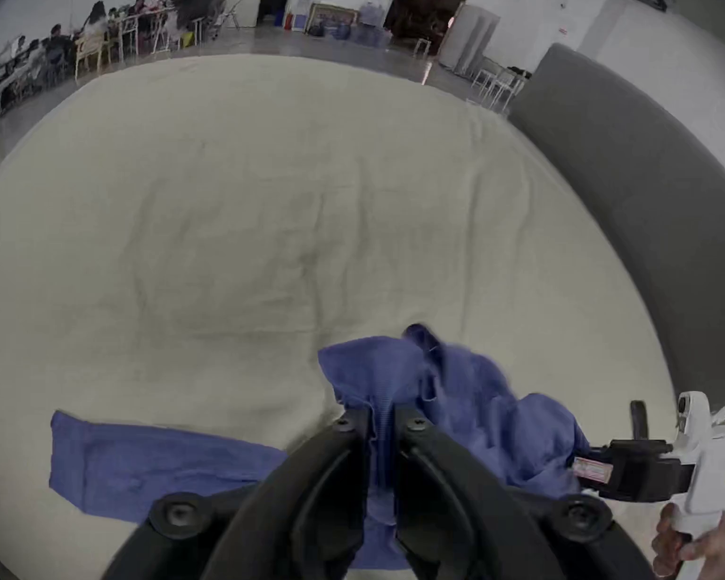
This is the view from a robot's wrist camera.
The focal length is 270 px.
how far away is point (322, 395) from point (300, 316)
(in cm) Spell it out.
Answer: Eight centimetres.
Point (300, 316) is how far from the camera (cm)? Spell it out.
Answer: Twenty-five centimetres.
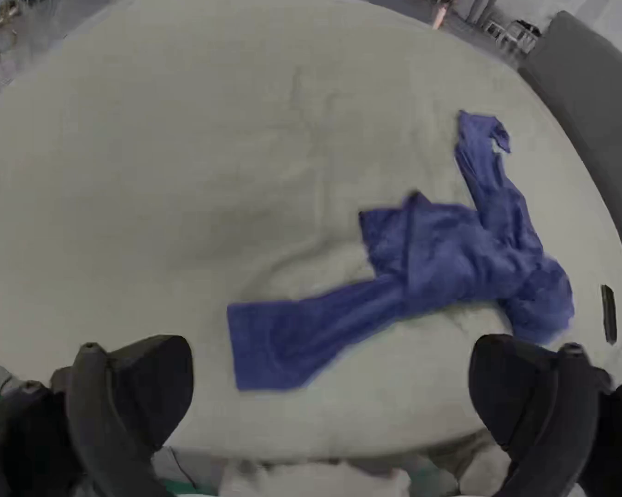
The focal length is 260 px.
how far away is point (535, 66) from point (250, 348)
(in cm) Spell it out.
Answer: One hundred sixty-seven centimetres.
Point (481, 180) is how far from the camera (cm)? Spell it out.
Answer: Thirty-seven centimetres.
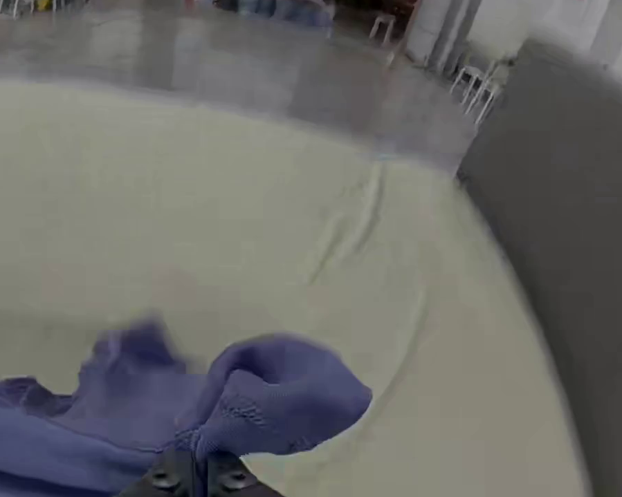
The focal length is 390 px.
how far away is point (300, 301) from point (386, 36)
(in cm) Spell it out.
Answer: Seven hundred twenty-eight centimetres.
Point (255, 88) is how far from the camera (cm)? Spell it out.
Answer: Two hundred sixty-nine centimetres.
